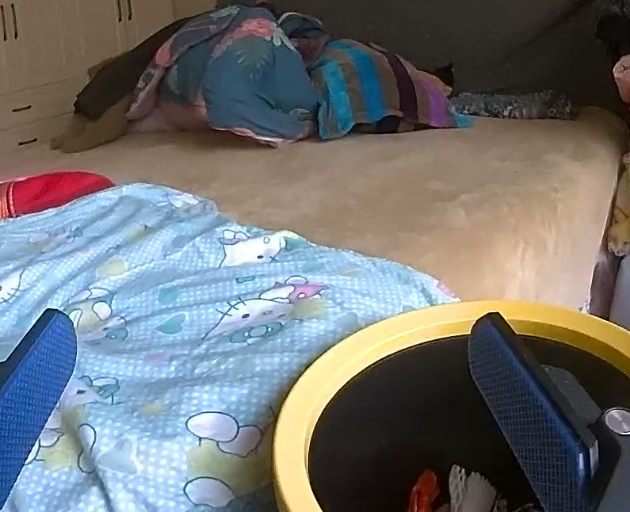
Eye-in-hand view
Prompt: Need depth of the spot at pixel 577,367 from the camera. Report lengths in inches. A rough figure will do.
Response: About 13 in

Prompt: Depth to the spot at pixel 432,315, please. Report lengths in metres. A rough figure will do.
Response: About 0.38 m

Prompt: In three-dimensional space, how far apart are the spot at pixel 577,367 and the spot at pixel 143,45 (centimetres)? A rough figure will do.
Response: About 175 cm

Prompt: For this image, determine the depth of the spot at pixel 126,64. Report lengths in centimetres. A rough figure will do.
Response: About 160 cm

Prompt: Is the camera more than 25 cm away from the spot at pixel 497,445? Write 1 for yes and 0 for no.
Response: 1

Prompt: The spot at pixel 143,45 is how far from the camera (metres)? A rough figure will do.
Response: About 1.61 m

